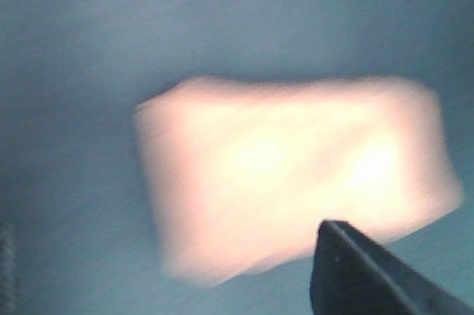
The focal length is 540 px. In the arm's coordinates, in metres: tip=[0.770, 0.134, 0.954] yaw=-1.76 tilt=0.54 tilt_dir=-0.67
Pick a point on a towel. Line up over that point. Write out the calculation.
Towel: at (293, 169)
Going straight down, the gripper lands at: (61, 207)
Error right in the image ≈ 0.151 m
Error up in the image ≈ 0.026 m
Image right, in the arm's axes = (cos(yaw), sin(yaw)) = (cos(-1.76), sin(-1.76)) = (-0.188, -0.982)
Image up, in the arm's axes = (-sin(yaw), cos(yaw)) = (0.982, -0.188)
Move = error right · image right + error up · image up = 0.151 · (-0.188, -0.982) + 0.026 · (0.982, -0.188) = (-0.003, -0.153) m
New position = tip + move = (0.770, 0.134) + (-0.003, -0.153) = (0.767, -0.019) m
Length of the move = √((-0.003)² + (-0.153)²) = 0.153 m
Lined up before the move (within 0.02 m)? 0.153 ≥ 0.02, so no
